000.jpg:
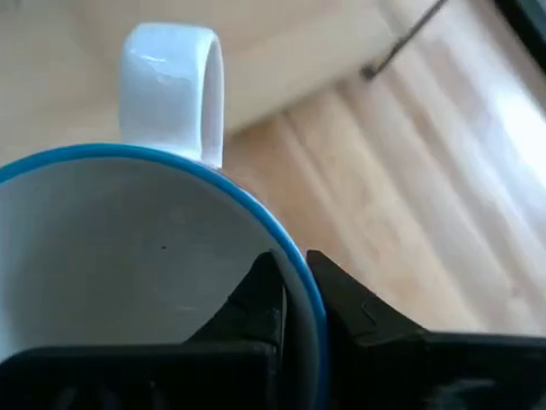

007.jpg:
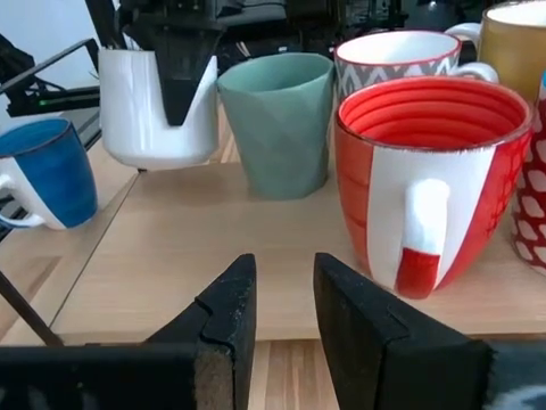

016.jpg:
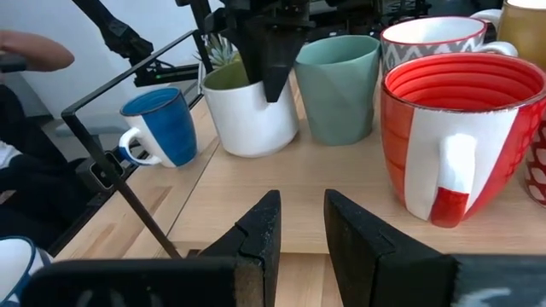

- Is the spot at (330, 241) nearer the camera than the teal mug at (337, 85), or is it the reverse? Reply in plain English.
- That's the spot at (330, 241).
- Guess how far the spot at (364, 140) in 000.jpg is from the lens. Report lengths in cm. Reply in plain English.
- That's 28.7 centimeters.
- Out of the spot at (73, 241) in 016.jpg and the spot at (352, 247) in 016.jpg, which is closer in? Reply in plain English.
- The spot at (352, 247) in 016.jpg is nearer.
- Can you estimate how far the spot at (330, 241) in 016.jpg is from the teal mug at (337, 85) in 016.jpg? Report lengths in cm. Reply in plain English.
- approx 19.2 centimeters
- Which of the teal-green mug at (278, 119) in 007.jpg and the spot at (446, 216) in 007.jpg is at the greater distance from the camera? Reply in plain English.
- The teal-green mug at (278, 119) in 007.jpg is deeper.
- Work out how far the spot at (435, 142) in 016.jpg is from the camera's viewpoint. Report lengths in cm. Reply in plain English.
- The camera is 15.3 centimeters from the spot at (435, 142) in 016.jpg.
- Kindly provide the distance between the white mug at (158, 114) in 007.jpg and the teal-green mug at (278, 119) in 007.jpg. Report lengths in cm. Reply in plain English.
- roughly 9.4 centimeters
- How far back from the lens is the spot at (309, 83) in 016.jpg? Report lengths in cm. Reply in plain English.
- About 26.9 centimeters.
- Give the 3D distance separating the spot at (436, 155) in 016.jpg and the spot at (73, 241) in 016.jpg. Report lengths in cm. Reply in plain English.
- I get 40.2 centimeters.
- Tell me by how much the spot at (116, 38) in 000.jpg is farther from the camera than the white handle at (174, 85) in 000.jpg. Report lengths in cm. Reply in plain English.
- Something like 11.2 centimeters.
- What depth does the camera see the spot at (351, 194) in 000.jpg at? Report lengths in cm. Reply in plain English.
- About 27.6 centimeters.
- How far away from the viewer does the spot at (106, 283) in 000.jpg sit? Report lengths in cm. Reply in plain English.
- Its depth is about 11.1 centimeters.
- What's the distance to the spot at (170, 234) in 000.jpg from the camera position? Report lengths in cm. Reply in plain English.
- 11.2 centimeters, roughly.
